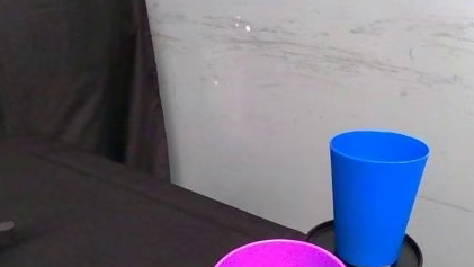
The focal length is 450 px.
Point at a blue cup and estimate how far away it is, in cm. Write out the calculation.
Location: (376, 165)
Endpoints: (333, 199), (414, 199)
Size in the image = 414 - 333 = 81 px
Real size ≈ 5.1 cm
Distance from the camera = focal length * real size / size in the image = 450 * 5.1 / 81 = 28.3 cm
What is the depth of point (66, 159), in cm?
72.5
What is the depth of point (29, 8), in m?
0.765
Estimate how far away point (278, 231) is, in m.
0.524
